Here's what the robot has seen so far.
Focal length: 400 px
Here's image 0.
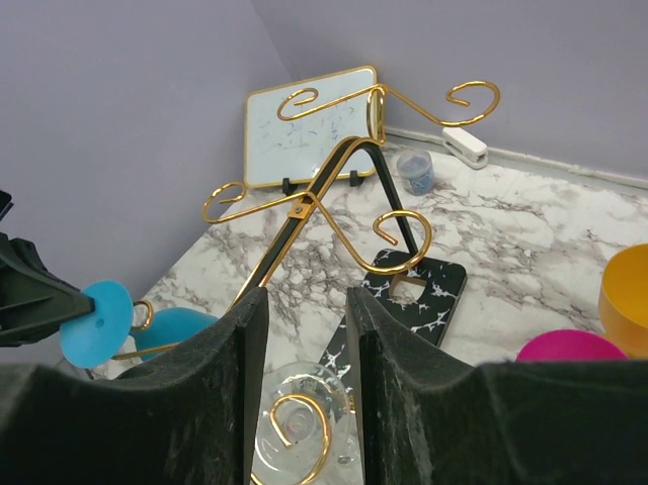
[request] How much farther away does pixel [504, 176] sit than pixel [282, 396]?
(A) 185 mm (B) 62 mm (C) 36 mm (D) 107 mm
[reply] D
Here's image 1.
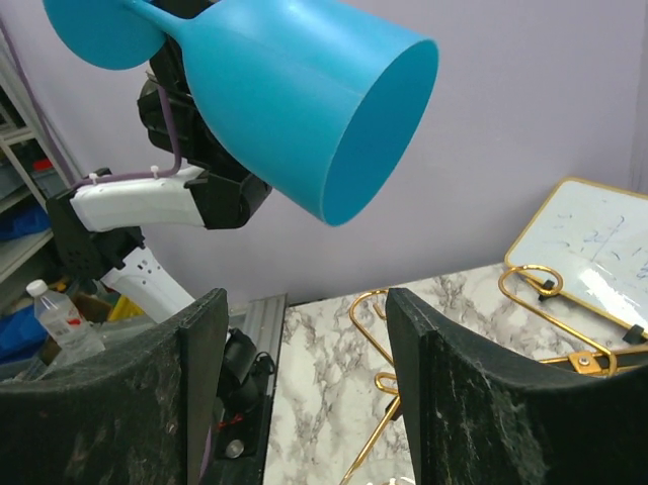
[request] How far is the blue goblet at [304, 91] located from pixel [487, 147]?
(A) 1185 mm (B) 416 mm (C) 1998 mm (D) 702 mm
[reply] D
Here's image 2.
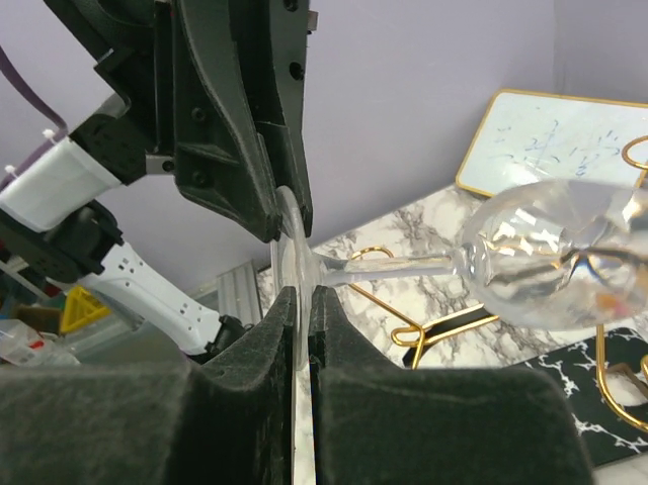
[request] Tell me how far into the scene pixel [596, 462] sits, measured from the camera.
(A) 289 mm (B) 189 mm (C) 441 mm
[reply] C
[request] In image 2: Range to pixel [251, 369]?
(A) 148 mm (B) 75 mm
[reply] B
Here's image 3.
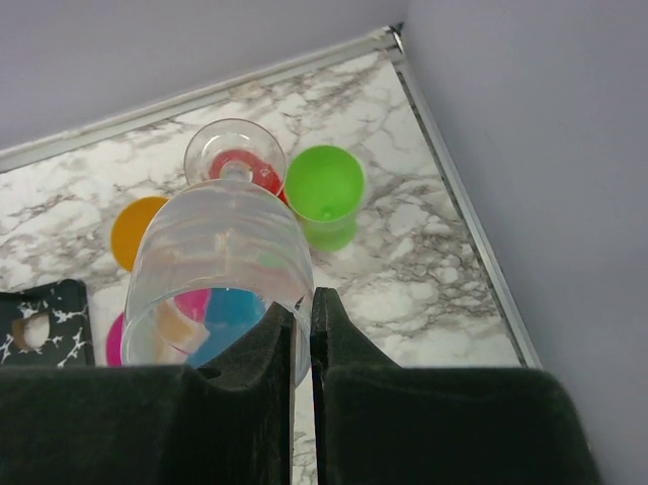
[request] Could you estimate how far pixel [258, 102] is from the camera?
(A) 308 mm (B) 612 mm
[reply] B
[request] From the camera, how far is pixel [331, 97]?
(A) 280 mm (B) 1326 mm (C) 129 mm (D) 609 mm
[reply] D
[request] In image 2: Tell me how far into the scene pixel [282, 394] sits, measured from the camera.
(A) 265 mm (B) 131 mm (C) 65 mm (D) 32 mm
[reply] C
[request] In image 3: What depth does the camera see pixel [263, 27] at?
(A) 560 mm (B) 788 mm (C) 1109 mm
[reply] A
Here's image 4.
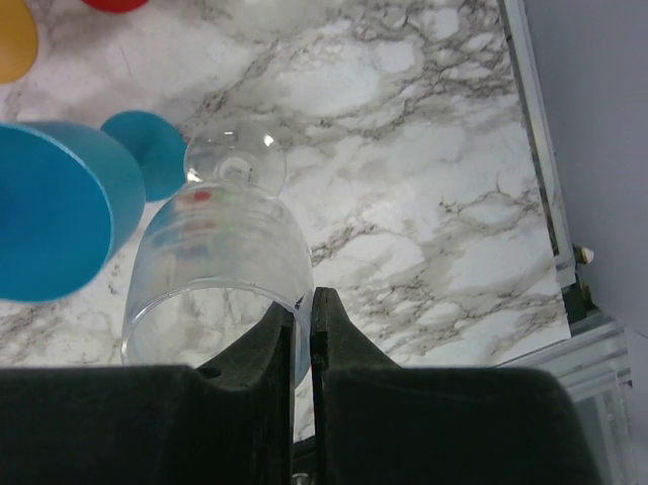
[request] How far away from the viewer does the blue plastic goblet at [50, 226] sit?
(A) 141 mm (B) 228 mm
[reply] B
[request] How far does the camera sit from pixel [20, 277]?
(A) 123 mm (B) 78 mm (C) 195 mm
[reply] C
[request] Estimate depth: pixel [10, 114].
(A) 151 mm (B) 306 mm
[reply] B
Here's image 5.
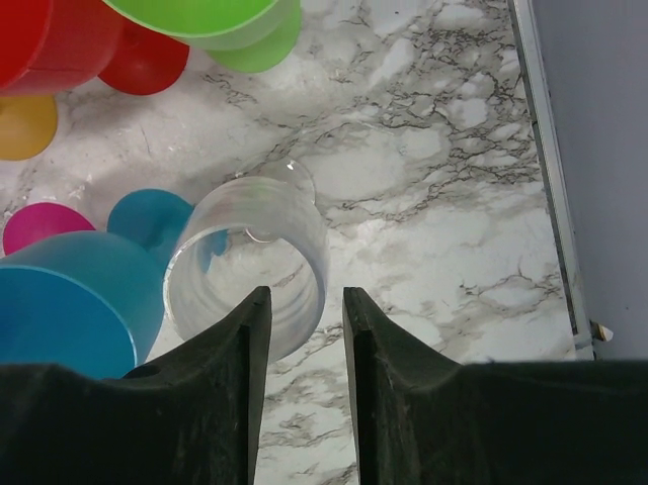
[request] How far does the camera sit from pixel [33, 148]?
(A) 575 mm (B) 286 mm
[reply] B
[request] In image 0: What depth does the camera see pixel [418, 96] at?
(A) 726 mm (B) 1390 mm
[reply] A
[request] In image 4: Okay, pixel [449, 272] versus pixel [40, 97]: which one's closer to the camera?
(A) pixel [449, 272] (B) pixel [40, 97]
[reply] B
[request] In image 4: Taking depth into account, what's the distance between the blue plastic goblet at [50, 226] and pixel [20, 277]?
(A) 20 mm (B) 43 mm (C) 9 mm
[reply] B
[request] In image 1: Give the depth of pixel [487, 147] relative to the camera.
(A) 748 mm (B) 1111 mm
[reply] A
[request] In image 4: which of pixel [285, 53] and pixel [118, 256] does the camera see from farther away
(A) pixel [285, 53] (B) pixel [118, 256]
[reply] B
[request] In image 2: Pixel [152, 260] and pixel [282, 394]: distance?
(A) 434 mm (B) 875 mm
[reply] B
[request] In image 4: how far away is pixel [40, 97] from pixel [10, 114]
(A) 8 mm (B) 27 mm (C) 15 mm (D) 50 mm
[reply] B
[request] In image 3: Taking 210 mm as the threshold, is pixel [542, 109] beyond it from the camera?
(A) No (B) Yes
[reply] B
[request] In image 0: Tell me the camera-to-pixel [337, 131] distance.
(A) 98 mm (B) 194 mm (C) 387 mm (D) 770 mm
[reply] D
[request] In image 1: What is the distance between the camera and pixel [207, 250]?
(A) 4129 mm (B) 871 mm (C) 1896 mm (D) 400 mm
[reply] B
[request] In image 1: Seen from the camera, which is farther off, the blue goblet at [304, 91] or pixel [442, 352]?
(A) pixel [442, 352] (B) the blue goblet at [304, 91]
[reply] B
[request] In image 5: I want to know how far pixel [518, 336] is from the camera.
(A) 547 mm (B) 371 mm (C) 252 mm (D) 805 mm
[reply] B
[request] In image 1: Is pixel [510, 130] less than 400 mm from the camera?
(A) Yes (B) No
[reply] B
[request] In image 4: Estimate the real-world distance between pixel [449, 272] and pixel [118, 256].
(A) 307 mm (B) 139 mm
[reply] A
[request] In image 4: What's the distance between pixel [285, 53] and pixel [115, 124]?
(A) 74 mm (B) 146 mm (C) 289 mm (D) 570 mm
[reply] B
